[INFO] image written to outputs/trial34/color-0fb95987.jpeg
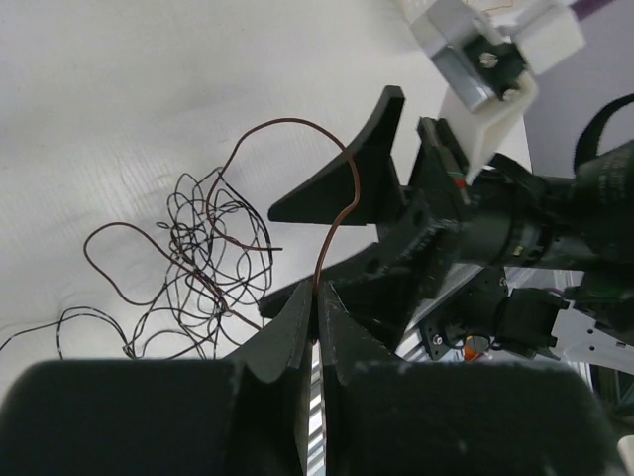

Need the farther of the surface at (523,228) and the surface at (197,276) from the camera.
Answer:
The surface at (197,276)
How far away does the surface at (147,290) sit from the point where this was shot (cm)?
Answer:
34.9 centimetres
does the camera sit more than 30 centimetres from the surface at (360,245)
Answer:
Yep
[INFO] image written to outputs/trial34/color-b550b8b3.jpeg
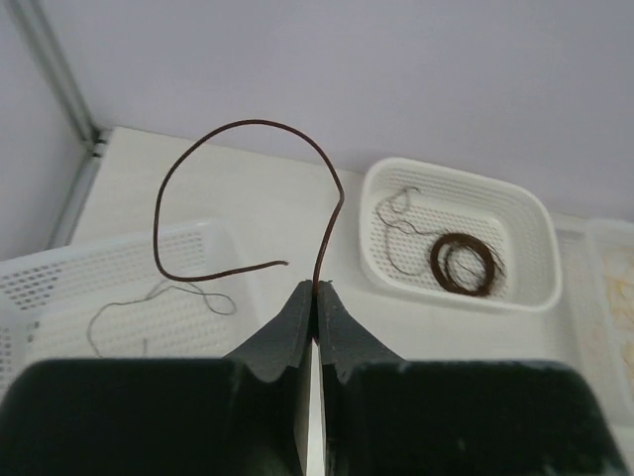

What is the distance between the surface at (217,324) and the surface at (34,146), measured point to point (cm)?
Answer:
37.0 centimetres
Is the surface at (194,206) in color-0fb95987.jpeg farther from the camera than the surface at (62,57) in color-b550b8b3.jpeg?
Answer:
Nope
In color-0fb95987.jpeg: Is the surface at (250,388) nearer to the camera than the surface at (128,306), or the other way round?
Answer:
The surface at (250,388)
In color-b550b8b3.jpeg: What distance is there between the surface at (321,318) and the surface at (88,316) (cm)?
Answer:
55.1 centimetres
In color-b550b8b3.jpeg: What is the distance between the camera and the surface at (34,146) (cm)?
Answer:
55.8 centimetres
